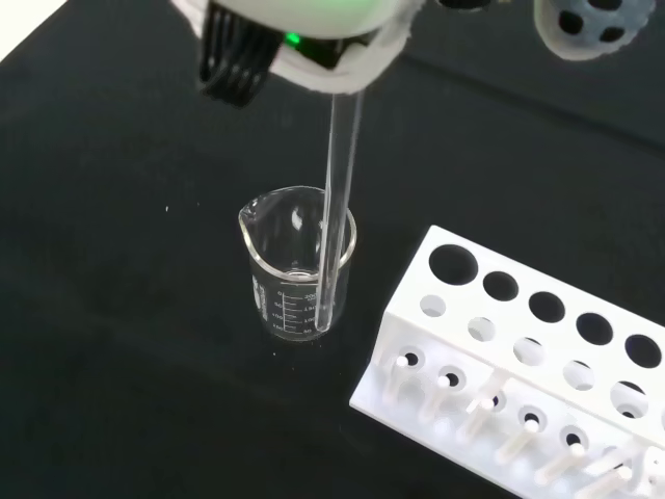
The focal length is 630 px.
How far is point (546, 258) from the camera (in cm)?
49.6
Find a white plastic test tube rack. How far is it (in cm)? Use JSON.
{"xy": [525, 378], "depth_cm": 34.9}
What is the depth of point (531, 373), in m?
0.35
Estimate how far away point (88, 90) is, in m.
0.56
